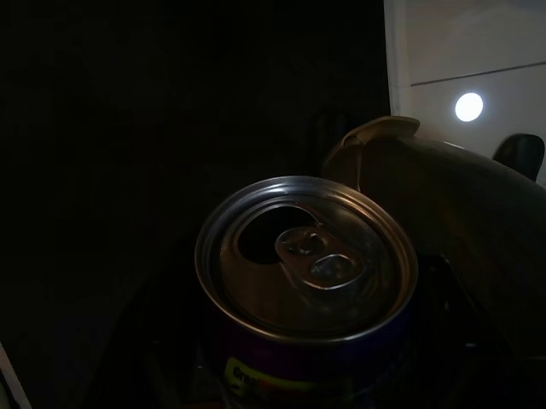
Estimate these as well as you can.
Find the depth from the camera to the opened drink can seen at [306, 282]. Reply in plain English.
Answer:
Maybe 2.9 inches.
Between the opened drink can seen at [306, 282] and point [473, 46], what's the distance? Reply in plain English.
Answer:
Estimated: 22.7 inches.
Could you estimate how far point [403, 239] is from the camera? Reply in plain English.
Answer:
That's 3.3 inches.
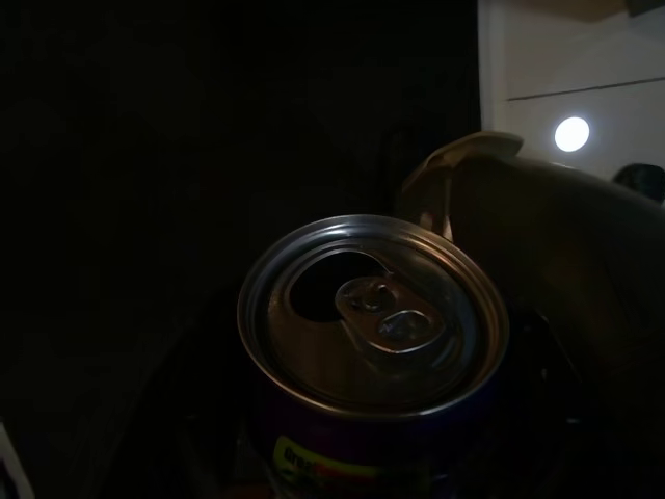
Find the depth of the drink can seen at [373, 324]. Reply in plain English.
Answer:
Maybe 3.0 inches.
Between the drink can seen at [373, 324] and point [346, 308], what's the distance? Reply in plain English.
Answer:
Estimated: 0.3 inches.
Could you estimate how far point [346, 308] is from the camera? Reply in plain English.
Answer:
That's 3.1 inches.
